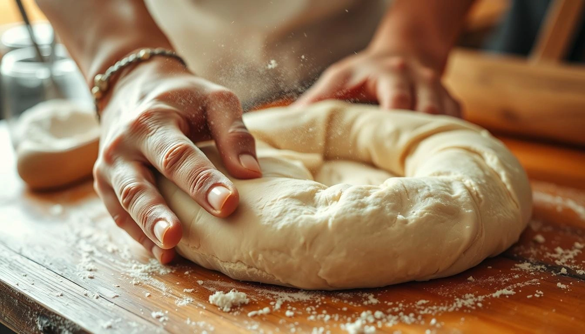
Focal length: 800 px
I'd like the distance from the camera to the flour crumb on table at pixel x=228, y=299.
52.8cm

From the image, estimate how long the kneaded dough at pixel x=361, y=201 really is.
24.6cm

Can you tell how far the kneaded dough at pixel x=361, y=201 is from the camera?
54.2cm

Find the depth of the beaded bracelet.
64.6cm

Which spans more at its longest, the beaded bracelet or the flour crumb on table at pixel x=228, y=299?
the beaded bracelet

